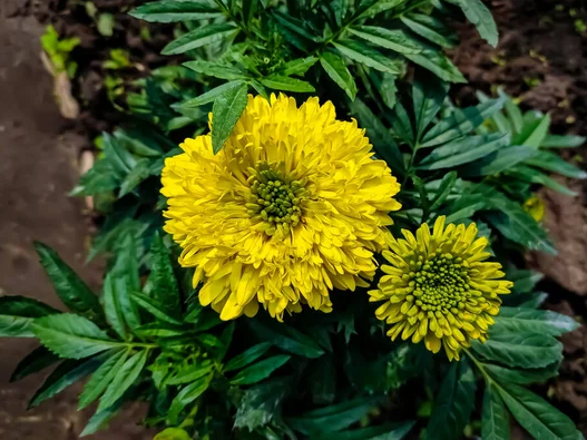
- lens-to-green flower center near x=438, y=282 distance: 278 millimetres
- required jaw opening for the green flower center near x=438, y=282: 21 millimetres
